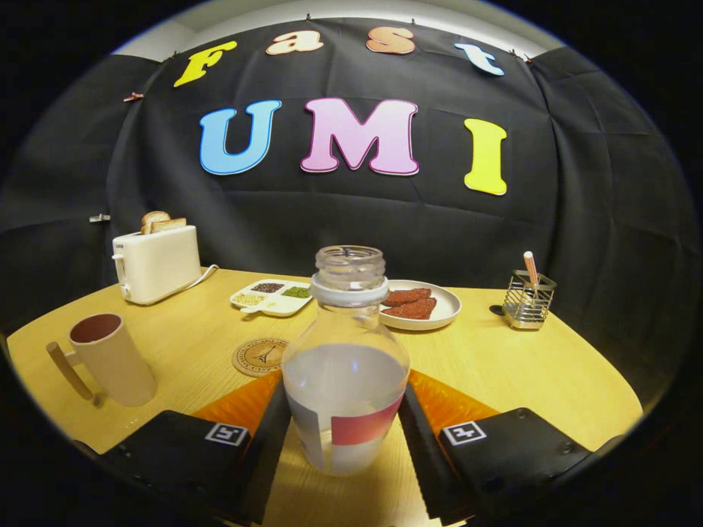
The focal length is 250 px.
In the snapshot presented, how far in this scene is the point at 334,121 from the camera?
0.618 metres

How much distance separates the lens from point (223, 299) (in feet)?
1.489

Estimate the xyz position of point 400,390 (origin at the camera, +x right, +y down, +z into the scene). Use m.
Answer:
(0.023, 0.068, 0.100)

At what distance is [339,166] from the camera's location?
650 millimetres

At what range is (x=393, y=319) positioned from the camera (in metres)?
0.369

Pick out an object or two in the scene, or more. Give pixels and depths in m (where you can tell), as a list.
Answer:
- divided dish [271, 297]: 0.445 m
- round coaster [256, 357]: 0.256 m
- cup [106, 358]
- bottle [345, 366]: 0.095 m
- toaster [157, 262]: 0.394 m
- table [523, 366]: 0.247 m

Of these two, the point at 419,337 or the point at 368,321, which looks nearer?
the point at 368,321

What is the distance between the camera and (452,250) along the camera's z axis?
0.691 metres

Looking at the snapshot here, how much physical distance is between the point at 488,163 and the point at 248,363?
83.1cm

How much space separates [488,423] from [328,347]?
0.078 m

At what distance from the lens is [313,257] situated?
28.10 inches

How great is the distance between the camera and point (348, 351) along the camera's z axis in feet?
0.321

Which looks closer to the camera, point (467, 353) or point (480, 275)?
point (467, 353)

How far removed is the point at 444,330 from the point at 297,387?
0.330 metres

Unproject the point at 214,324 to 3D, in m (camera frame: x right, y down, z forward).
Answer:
(-0.219, 0.111, 0.339)

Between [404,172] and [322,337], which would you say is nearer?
[322,337]

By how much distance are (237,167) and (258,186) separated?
0.111 metres

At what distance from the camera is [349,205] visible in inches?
26.57
